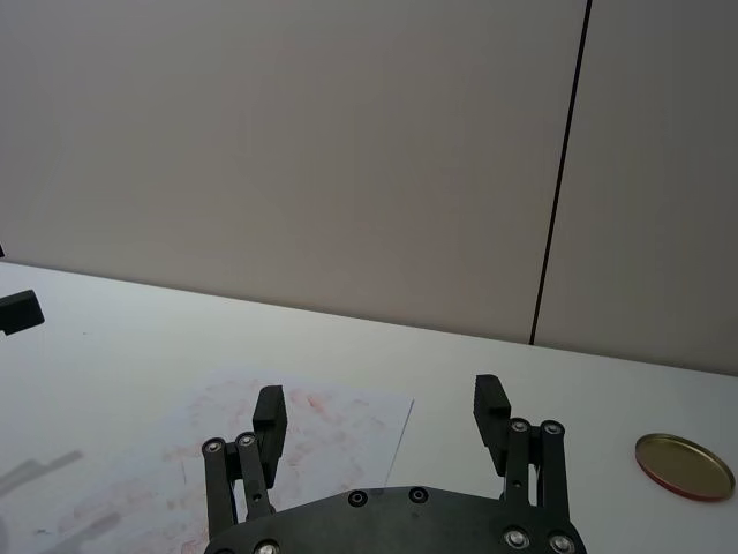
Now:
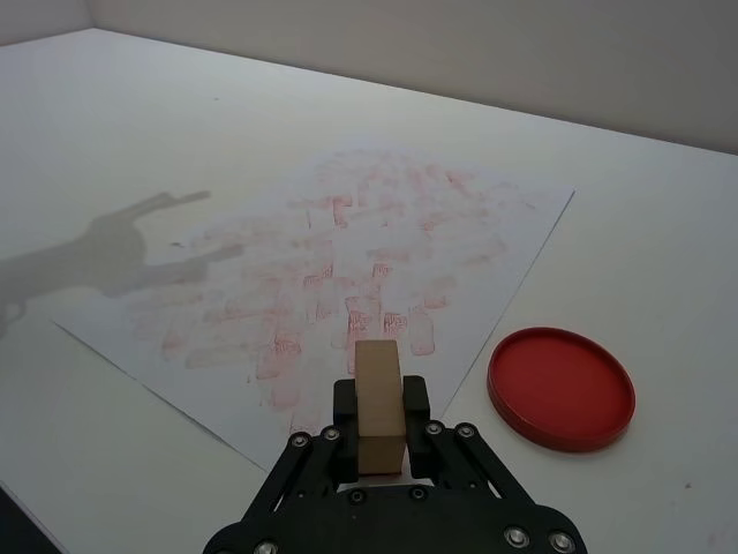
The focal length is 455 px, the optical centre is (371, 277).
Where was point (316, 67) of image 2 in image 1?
[185, 286]
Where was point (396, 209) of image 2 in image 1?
hidden
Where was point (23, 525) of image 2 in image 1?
out of view
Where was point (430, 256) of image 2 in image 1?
[298, 495]
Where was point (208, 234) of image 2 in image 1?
[78, 510]
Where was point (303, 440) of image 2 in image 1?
on the gripper
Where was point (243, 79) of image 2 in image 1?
[112, 306]
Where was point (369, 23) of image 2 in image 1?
[232, 253]
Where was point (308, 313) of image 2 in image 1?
out of view
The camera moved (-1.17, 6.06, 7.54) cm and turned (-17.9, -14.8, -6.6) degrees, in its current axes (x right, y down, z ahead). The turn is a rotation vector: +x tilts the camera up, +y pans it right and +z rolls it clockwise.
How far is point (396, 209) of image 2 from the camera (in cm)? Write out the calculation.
In image 1: hidden, so can't triangulate
Depth: about 33.1 cm
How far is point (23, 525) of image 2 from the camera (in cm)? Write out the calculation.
In image 1: out of view, so can't triangulate
Depth: about 16.4 cm
